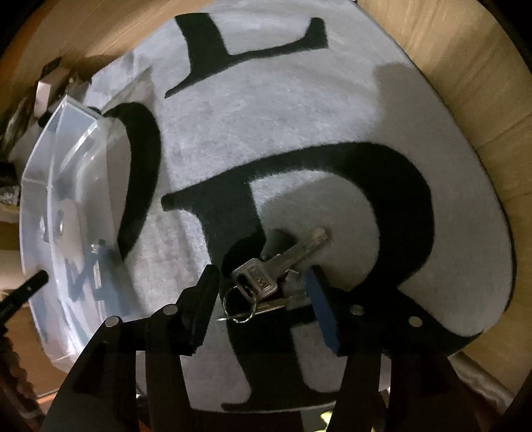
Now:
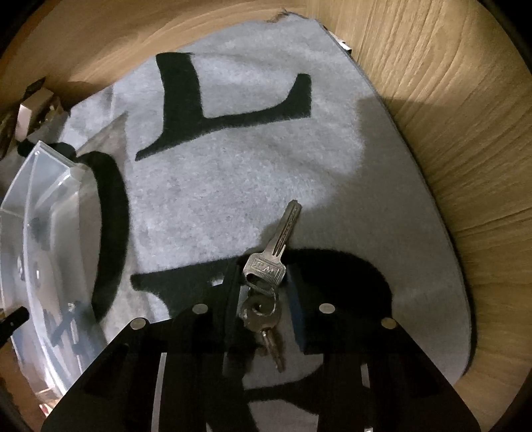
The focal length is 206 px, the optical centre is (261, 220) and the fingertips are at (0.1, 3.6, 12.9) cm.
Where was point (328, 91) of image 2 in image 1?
[340, 29]
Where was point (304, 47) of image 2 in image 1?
[313, 0]
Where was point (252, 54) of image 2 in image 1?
[266, 7]
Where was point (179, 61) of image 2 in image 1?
[198, 19]
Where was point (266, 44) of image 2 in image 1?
[277, 0]
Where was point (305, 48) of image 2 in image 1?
[314, 0]
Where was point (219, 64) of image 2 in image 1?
[237, 17]
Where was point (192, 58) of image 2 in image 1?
[210, 16]
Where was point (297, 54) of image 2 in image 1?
[307, 5]
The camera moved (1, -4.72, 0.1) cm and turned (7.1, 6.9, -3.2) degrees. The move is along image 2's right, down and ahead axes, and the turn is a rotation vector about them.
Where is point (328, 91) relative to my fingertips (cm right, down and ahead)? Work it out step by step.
Match in image 1: (340, 29)
Lens distortion: too large to triangulate
Estimated depth ≈ 14.6 cm
Right of the camera ≈ 5.8 cm
Down from the camera ≈ -11.1 cm
Offset = (right, down, depth) − fingertips = (5.8, -11.1, 14.6) − (0.1, 3.6, 12.9) = (5.7, -14.7, 1.7) cm
Between the fingers? no
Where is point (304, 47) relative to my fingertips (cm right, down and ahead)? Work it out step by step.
Match in image 1: (313, 0)
Lens distortion: too large to triangulate
Estimated depth ≈ 15.8 cm
Right of the camera ≈ 4.5 cm
Down from the camera ≈ -18.5 cm
Offset = (right, down, depth) − fingertips = (4.5, -18.5, 15.8) − (0.1, 3.6, 12.9) = (4.4, -22.1, 2.9) cm
Between the fingers? no
